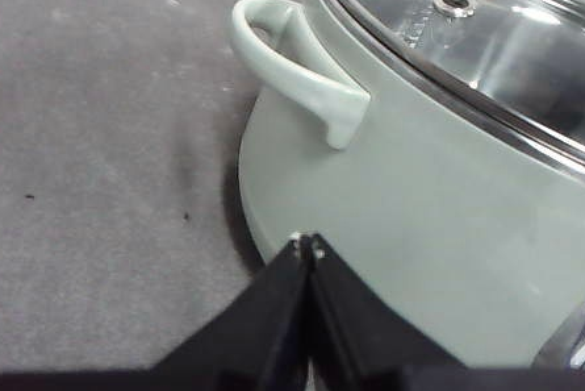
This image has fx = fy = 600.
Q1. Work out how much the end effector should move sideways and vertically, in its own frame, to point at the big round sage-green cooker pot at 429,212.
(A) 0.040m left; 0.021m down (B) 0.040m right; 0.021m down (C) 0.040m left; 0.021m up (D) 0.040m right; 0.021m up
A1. B

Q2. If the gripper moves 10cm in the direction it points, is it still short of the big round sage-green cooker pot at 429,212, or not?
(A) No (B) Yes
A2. A

